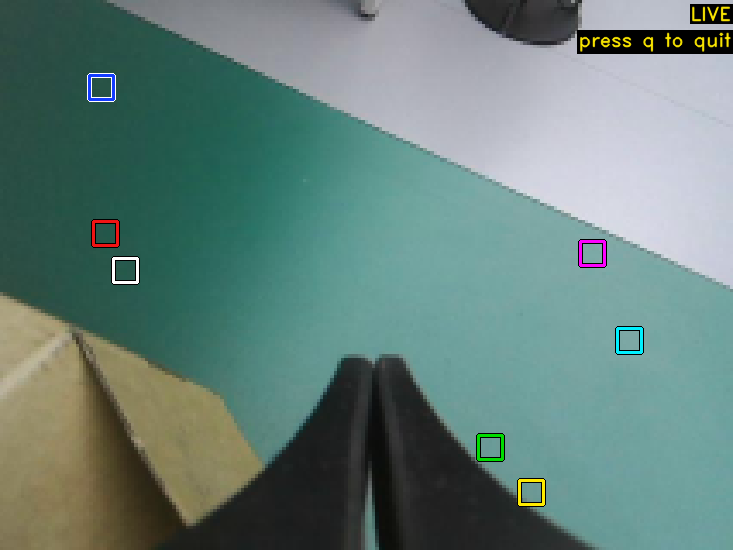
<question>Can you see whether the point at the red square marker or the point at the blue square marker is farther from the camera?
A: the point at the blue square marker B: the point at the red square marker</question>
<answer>A: the point at the blue square marker</answer>
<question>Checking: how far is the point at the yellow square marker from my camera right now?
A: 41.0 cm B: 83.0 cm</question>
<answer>A: 41.0 cm</answer>
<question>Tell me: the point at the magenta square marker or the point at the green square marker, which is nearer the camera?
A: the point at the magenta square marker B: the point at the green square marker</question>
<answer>B: the point at the green square marker</answer>
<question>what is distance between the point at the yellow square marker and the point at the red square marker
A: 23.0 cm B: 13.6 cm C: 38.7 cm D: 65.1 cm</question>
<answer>C: 38.7 cm</answer>
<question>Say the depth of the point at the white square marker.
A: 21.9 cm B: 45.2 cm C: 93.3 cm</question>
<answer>B: 45.2 cm</answer>
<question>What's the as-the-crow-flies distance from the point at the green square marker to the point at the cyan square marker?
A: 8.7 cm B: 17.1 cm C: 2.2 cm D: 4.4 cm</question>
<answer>B: 17.1 cm</answer>
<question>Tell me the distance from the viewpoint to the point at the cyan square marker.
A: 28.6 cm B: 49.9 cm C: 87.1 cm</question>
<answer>B: 49.9 cm</answer>
